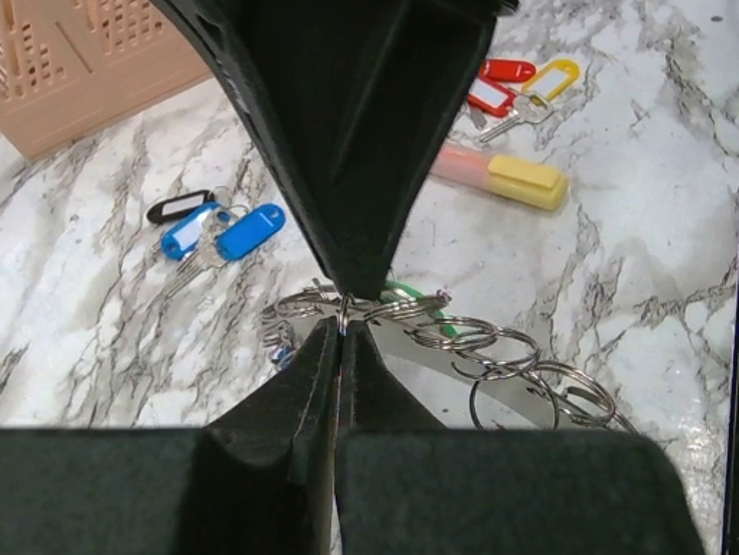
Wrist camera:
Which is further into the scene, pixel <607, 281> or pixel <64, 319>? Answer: Pixel <64, 319>
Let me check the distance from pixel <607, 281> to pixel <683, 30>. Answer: 221 mm
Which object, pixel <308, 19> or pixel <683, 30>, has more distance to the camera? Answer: Pixel <683, 30>
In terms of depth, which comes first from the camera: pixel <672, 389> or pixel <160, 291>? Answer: Pixel <672, 389>
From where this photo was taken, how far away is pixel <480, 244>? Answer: 321 mm
